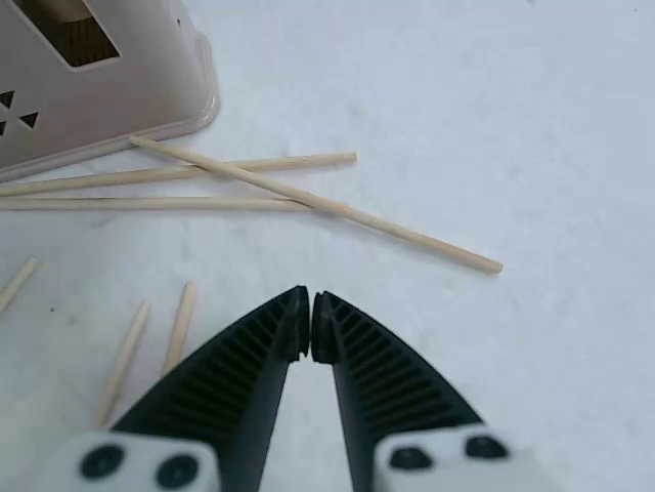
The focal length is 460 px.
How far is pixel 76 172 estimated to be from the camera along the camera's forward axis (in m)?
0.25

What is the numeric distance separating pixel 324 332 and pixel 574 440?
0.390 ft

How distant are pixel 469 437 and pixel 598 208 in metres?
0.17

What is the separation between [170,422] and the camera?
0.275 ft

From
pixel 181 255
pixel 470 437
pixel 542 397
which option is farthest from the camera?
pixel 181 255

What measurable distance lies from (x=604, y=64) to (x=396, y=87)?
0.352 feet

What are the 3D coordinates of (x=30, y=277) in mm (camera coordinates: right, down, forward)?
(-151, 15, 227)

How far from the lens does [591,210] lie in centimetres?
21.1

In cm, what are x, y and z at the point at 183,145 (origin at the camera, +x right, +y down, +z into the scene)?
(-8.3, -5.4, 24.8)

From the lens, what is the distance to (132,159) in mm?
247

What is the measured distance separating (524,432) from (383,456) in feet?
0.43

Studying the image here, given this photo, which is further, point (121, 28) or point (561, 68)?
point (561, 68)

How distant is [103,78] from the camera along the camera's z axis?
8.06 inches

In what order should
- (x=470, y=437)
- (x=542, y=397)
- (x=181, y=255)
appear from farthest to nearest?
1. (x=181, y=255)
2. (x=542, y=397)
3. (x=470, y=437)

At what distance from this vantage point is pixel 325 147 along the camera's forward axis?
0.24m

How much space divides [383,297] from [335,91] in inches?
4.65

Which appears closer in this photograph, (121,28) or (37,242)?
(121,28)

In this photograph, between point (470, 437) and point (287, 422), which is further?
point (287, 422)

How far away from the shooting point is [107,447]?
0.241ft

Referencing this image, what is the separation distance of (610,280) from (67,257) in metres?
0.25

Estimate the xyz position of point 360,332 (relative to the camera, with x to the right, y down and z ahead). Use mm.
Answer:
(6, 22, 117)

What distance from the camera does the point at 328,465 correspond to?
0.600 feet

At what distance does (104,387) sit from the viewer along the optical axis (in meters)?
0.20
